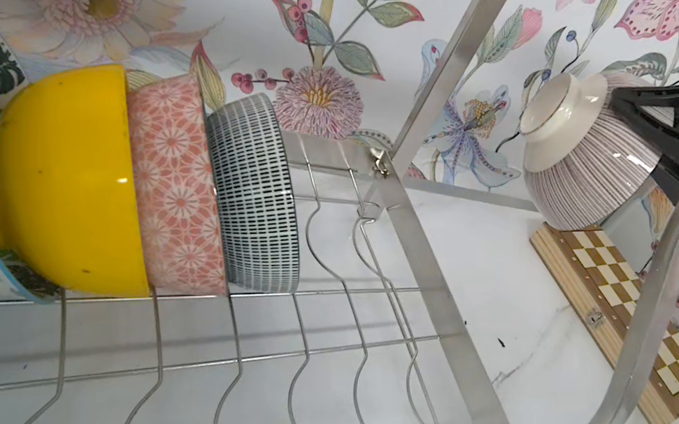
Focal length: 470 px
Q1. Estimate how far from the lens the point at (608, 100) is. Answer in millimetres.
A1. 264 millimetres

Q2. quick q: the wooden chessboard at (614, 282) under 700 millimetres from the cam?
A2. yes

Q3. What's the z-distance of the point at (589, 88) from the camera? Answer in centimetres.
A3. 27.3 centimetres

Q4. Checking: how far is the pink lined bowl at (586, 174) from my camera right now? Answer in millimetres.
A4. 269 millimetres

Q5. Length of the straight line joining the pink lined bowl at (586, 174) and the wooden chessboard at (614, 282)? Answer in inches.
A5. 11.7 inches

